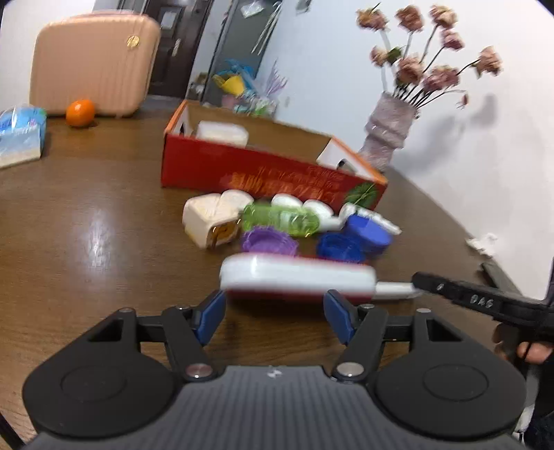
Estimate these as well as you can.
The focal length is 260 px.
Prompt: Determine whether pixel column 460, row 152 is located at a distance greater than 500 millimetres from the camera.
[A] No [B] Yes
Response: B

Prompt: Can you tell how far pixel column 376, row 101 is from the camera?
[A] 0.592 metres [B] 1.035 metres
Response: B

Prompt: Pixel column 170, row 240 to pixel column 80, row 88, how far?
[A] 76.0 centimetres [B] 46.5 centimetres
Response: B

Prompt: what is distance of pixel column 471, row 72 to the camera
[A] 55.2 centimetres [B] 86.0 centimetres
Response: A

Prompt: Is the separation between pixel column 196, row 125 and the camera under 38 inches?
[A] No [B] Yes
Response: B

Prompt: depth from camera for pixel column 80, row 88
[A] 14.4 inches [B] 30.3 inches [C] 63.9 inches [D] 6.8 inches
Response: A

